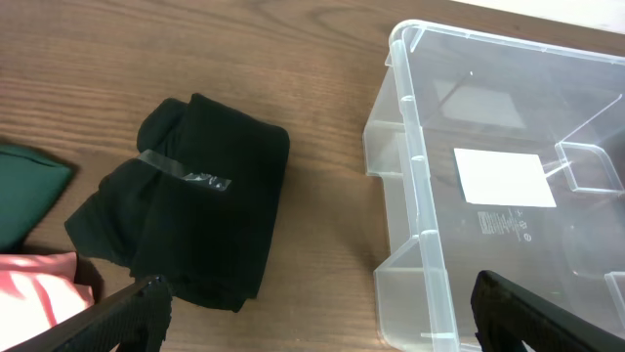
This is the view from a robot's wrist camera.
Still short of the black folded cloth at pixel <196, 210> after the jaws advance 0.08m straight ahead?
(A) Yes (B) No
(A)
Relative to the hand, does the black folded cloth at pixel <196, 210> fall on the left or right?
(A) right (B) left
(B)
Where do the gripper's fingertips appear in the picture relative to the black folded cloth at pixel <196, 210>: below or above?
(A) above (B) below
(B)
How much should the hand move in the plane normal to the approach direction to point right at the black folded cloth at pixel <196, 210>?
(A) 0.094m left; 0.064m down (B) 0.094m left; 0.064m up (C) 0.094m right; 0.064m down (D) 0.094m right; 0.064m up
(A)
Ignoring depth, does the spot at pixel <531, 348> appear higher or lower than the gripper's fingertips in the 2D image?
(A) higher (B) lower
(B)
